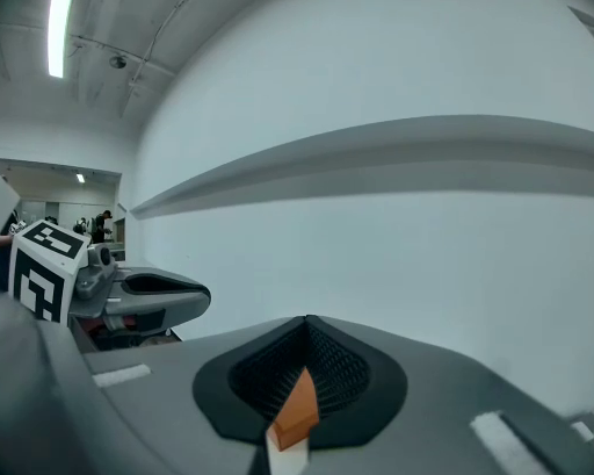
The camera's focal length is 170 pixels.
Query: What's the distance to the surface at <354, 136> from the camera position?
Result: 429 millimetres
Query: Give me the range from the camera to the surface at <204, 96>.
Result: 827 millimetres
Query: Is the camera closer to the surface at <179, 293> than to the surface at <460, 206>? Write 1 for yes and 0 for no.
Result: 1
